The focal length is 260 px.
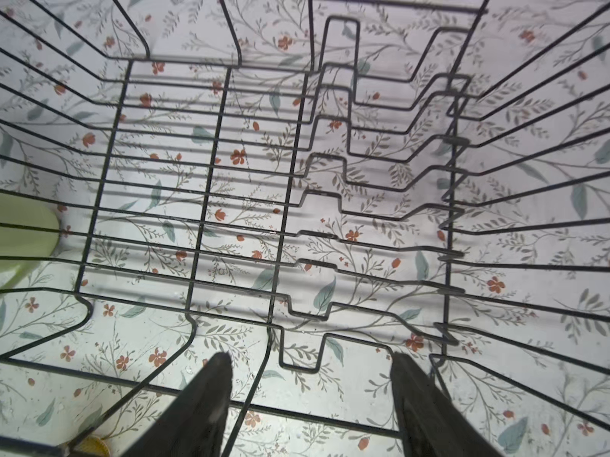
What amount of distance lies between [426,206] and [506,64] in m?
0.170

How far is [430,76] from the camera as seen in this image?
0.876ft

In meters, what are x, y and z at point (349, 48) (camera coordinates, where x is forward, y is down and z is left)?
(0.279, -0.186, -0.049)

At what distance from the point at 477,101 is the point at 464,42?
2.55 inches

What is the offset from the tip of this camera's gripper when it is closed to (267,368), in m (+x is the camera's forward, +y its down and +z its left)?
(0.149, 0.075, 0.039)

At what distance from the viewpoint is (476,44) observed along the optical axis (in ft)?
0.878

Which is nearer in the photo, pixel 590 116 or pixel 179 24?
pixel 590 116

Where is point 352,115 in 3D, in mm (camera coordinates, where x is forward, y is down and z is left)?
(269, -113, -50)

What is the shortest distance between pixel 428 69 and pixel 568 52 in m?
0.145

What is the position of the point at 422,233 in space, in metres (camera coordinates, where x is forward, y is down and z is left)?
(0.247, 0.004, -0.116)

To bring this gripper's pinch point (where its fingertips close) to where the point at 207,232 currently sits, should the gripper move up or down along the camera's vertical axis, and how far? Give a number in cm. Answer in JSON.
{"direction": "up", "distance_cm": 4.5}

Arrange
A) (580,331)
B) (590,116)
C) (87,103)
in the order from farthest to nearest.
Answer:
(87,103), (590,116), (580,331)

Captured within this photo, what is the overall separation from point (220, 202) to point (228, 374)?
0.655ft

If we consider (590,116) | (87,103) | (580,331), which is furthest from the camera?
(87,103)

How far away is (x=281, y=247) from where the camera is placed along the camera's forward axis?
0.246 m

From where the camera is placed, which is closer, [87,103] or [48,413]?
[48,413]

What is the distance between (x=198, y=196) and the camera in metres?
0.272

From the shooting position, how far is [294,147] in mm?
262

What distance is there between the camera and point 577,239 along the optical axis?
23.5 cm

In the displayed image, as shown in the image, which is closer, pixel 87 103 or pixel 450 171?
pixel 450 171

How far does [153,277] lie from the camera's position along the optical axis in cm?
26.6

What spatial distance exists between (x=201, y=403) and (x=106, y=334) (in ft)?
0.852

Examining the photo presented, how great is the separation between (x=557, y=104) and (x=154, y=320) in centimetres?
45.7

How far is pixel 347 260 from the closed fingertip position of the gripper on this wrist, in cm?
16.1

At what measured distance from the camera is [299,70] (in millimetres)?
280

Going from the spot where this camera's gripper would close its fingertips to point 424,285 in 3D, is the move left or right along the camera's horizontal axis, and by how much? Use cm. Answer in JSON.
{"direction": "right", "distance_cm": 11.1}

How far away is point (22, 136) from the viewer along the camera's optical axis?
29.9 cm
